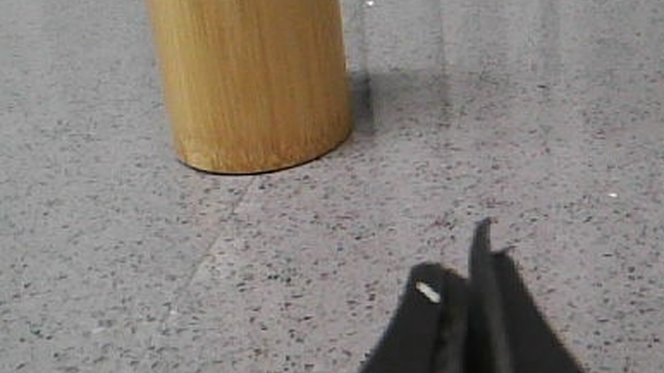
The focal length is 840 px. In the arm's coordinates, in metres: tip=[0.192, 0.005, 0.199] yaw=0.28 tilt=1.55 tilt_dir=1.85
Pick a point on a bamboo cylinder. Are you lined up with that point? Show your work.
Bamboo cylinder: at (239, 4)
Spot straight below the gripper: below the picture
Offset right in the picture ~ -0.086 m
Offset up in the picture ~ 0.225 m
Picture right, in the arm's axes = (cos(yaw), sin(yaw)) = (cos(0.28), sin(0.28)) = (0.961, 0.276)
Picture up, in the arm's axes = (-sin(yaw), cos(yaw)) = (-0.276, 0.961)
Move = offset right * picture right + offset up * picture up = -0.086 * (0.961, 0.276) + 0.225 * (-0.276, 0.961) = (-0.145, 0.192) m
New position = tip + move = (0.192, 0.005) + (-0.145, 0.192) = (0.047, 0.197) m
Distance to move = sqrt((-0.145)**2 + 0.192**2) = 0.241 m
Lined up (within 0.02 m)? 0.241 >= 0.02, so no
